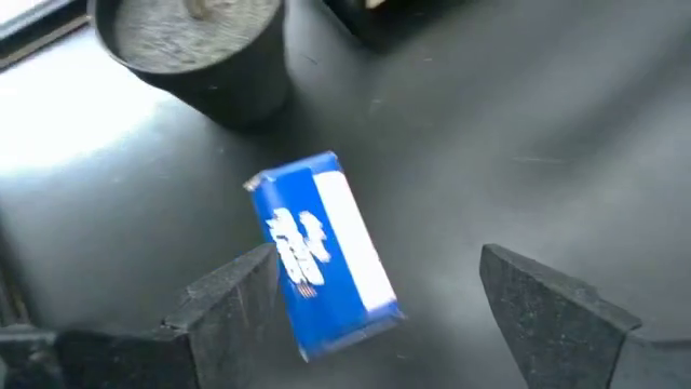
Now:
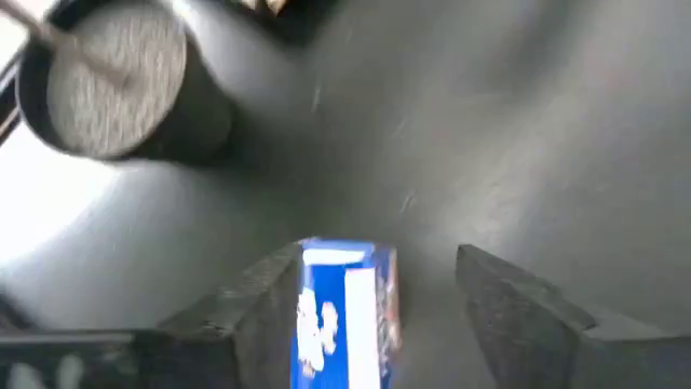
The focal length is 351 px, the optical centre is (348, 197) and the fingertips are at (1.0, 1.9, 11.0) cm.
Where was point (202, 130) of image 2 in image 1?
[254, 93]
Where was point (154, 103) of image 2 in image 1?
[225, 42]
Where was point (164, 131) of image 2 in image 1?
[221, 72]
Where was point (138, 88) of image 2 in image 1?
[215, 25]
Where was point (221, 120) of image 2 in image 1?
[275, 92]
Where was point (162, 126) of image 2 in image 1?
[223, 65]
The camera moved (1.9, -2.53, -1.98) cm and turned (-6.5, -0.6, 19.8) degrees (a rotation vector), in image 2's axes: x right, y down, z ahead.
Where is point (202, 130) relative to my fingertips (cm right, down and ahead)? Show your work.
Same point in image 1: (254, 93)
Lens distortion: small
With the camera's turn undone = (254, 93) rotated by (6.5, 0.6, -19.8) degrees = (217, 89)
Disparity in y = 89 − 130 = -41 px
Pixels from centre = 89 − 197 = -108 px
Depth = (focal length × move down − pixels from centre × move ahead) ÷ disparity = (351 × (-2.53) − (-108) × (-1.98)) ÷ (-41) = (-888.03 − 213.84) ÷ (-41) = -1101.87 ÷ (-41) = 26.9 cm
Right of the camera = (x − centre x) × depth ÷ focal length = (202 − 348) × 26.9 ÷ 351 = -11.2 cm
Down from the camera = (y − centre y) × depth ÷ focal length = (130 − 197) × 26.9 ÷ 351 = -5.1 cm
From the fingertips = (right, down, depth) − fingertips = (-11.2, -5.1, 26.9) − (1.0, 1.9, 11.0) = (-12.2, -7.0, 15.9) cm
Between the fingers? no
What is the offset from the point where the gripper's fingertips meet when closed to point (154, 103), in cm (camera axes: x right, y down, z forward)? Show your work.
Same point in image 1: (225, 42)
Lens distortion: small
With the camera's turn undone = (225, 42) rotated by (6.5, 0.6, -19.8) degrees = (169, 47)
Disparity in y = 47 − 103 = -56 px
Pixels from centre = 47 − 197 = -150 px
Depth = (focal length × move down − pixels from centre × move ahead) ÷ disparity = (351 × (-2.53) − (-150) × (-1.98)) ÷ (-56) = (-888.03 − 297) ÷ (-56) = -1185.03 ÷ (-56) = 21.2 cm
Right of the camera ≈ -11.9 cm
Down from the camera ≈ -5.8 cm
From the fingertips = (right, down, depth) − fingertips = (-11.9, -5.8, 21.2) − (1.0, 1.9, 11.0) = (-12.9, -7.7, 10.2) cm
Between the fingers? no
